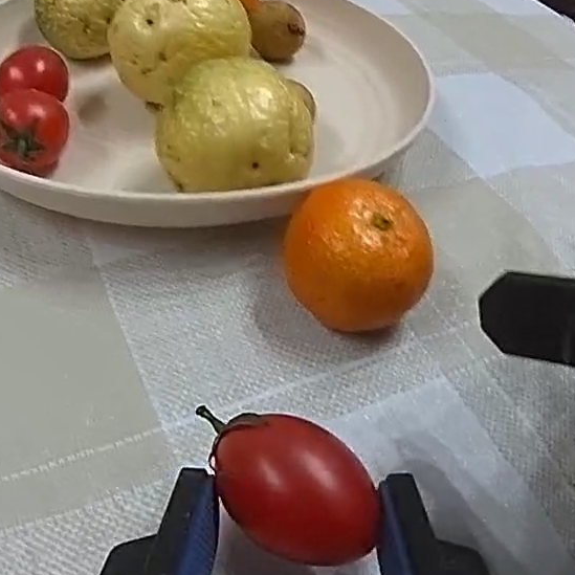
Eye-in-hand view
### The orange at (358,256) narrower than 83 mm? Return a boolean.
true

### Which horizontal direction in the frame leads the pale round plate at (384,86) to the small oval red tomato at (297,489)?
left

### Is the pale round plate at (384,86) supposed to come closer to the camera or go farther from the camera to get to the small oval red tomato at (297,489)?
closer

